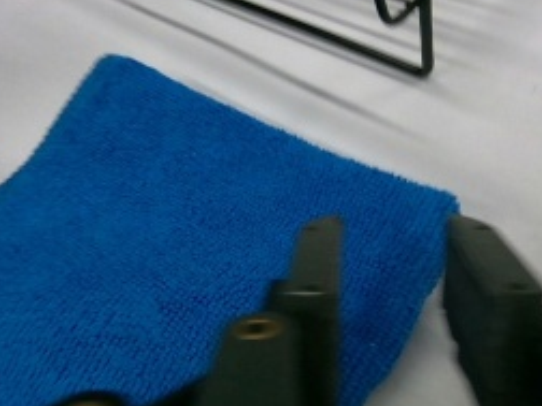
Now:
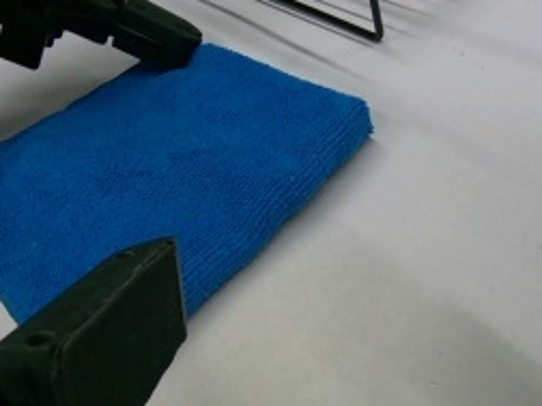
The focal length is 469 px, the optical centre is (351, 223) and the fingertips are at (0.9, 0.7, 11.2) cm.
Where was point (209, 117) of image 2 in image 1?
[206, 219]
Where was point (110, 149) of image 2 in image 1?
[58, 293]
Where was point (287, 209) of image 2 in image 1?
[367, 393]
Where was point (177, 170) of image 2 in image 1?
[178, 334]
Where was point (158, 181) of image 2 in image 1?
[147, 353]
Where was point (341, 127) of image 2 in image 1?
[431, 246]
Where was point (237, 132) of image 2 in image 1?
[258, 250]
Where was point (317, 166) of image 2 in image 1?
[406, 318]
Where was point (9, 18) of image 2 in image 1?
out of view
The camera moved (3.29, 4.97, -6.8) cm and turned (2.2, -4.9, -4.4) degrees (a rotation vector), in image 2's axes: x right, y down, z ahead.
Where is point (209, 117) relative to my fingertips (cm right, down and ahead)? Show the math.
Match in image 1: (206, 219)
Lens distortion: small
Without the rotation = (206, 219) rotated by (-2.2, 4.9, 4.4) degrees = (249, 228)
Parallax in y = 228 - 117 = 111 px
Pixels from centre = 228 - 223 = 5 px
Depth = (focal length * move down - pixels from centre * move ahead) / parallax = (469 * 4.97 - 5 * (-6.8)) / 111 = (2330.93 - (-34)) / 111 = 2364.93 / 111 = 21.3 cm
Right of the camera = (x - centre x) * depth / focal length = (209 - 351) * 21.3 / 469 = -6.4 cm
Down from the camera = (y - centre y) * depth / focal length = (117 - 223) * 21.3 / 469 = -4.8 cm
From the fingertips = (right, down, depth) - fingertips = (-6.4, -4.8, 21.3) - (0.9, 0.7, 11.2) = (-7.3, -5.5, 10.1) cm
Would closing now pinch that exact spot? no
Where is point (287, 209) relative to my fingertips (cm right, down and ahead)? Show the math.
Match in image 1: (367, 393)
Lens distortion: small
Without the rotation = (367, 393) rotated by (-2.2, 4.9, 4.4) degrees = (394, 417)
Parallax in y = 417 - 209 = 208 px
Pixels from centre = 417 - 223 = 194 px
Depth = (focal length * move down - pixels from centre * move ahead) / parallax = (469 * 4.97 - 194 * (-6.8)) / 208 = (2330.93 - (-1319.2)) / 208 = 3650.13 / 208 = 17.5 cm
Right of the camera = (x - centre x) * depth / focal length = (287 - 351) * 17.5 / 469 = -2.4 cm
Down from the camera = (y - centre y) * depth / focal length = (209 - 223) * 17.5 / 469 = -0.5 cm
From the fingertips = (right, down, depth) - fingertips = (-2.4, -0.5, 17.5) - (0.9, 0.7, 11.2) = (-3.3, -1.2, 6.3) cm
Would closing now pinch that exact spot? no
